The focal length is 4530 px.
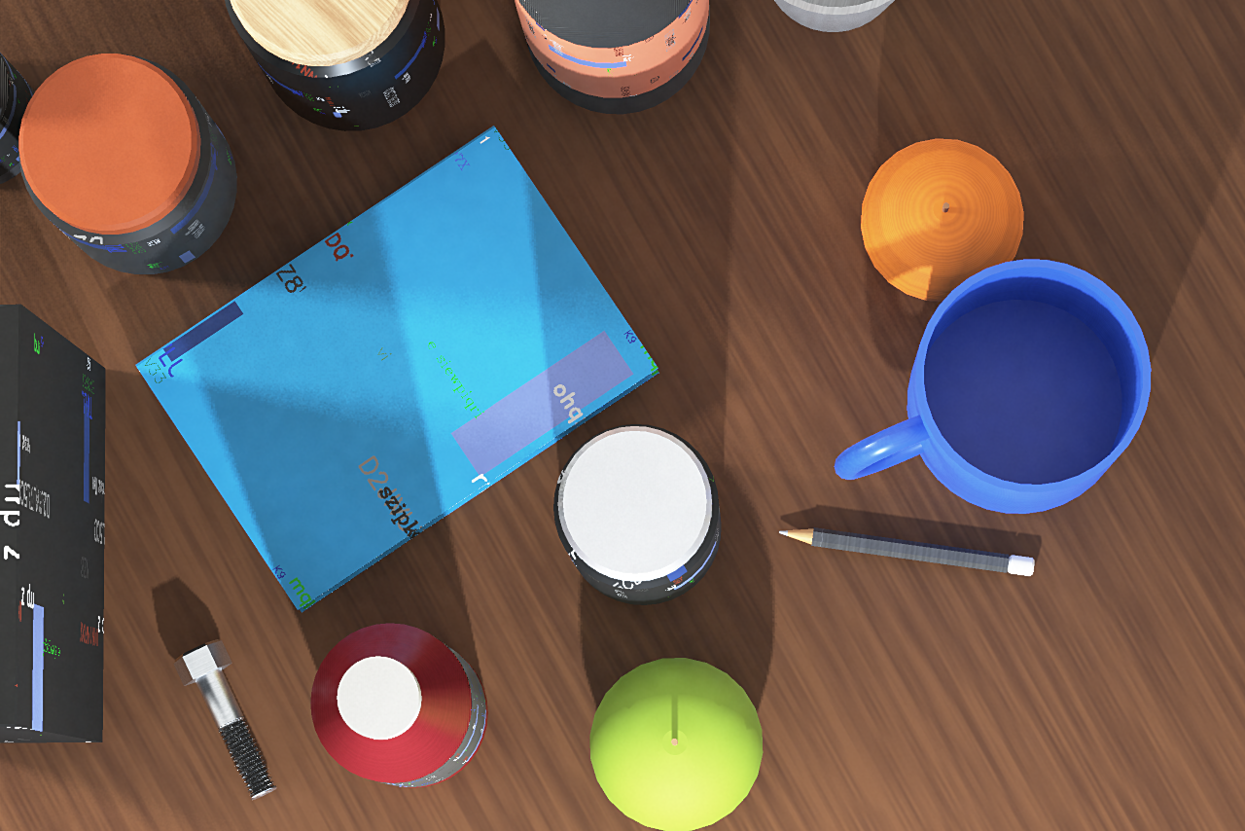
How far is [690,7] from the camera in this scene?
1.71 meters

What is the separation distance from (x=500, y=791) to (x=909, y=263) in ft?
0.88

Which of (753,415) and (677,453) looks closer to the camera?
(677,453)

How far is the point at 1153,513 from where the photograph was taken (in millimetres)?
1826

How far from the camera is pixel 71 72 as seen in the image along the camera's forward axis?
1.74 meters

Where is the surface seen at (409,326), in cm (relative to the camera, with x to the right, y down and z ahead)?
(-8.6, -3.6, 182.6)

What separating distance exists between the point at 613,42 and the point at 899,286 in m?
0.18

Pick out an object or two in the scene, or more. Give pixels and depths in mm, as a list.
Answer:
- bolt (225, 710): 1814 mm
- jar (127, 163): 1736 mm

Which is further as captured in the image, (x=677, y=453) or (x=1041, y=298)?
(x=1041, y=298)

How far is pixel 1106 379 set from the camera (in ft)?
6.00

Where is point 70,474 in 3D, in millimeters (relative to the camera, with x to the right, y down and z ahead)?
(-213, 23, 1748)

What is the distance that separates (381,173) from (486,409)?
0.11m

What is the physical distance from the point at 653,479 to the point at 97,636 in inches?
10.17

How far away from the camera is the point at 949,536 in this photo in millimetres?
1828

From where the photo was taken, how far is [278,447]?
1823 millimetres

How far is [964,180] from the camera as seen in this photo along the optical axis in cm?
178.3

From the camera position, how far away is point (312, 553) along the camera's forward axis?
5.964 feet
